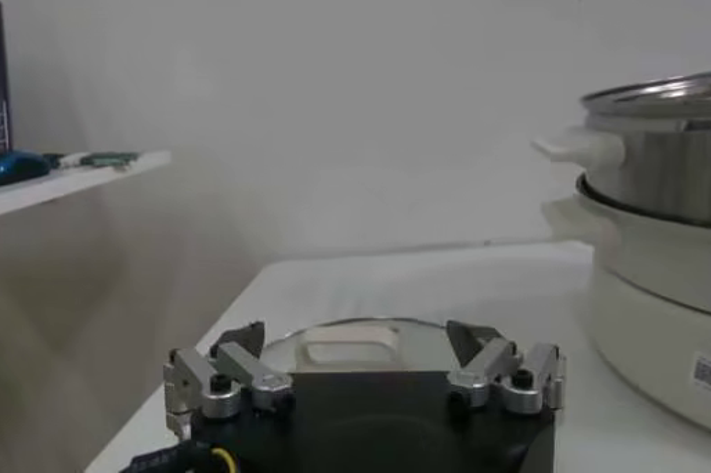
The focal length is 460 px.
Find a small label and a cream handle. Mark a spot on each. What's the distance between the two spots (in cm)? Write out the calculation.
Small label: at (708, 371), depth: about 27.7 cm
Cream handle: at (588, 148), depth: about 31.2 cm
Difference across the image: about 15.3 cm
Depth difference = 31.2 - 27.7 = 3.5 cm
Straight-line distance = sqrt(difference across the image^2 + depth difference^2) = sqrt(15.3^2 + 3.5^2) = 15.7 cm
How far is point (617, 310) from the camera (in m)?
0.341
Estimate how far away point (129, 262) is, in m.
0.827
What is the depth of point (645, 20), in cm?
56.9
